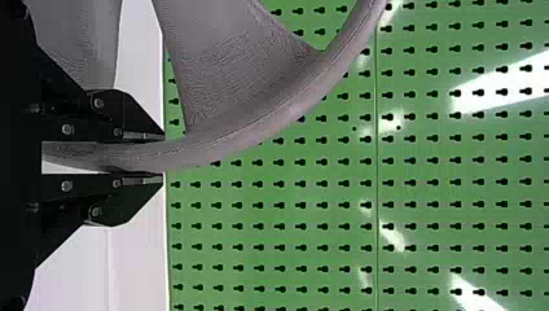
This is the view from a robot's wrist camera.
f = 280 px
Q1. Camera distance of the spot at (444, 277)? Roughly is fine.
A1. The camera's distance to the spot at (444, 277) comes out to 61 cm.

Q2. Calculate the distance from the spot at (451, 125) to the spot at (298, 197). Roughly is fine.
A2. The spot at (451, 125) and the spot at (298, 197) sit about 37 cm from each other.

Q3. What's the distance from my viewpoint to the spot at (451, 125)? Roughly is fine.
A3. In this image, the depth of the spot at (451, 125) is roughly 61 cm.

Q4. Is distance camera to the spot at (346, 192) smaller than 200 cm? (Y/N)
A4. Y.

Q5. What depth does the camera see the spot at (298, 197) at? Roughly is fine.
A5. The distance between the lens and the spot at (298, 197) is 65 cm.

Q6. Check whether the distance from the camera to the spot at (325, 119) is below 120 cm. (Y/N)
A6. Y.

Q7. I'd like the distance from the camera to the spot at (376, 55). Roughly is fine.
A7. The camera is separated from the spot at (376, 55) by 62 cm.

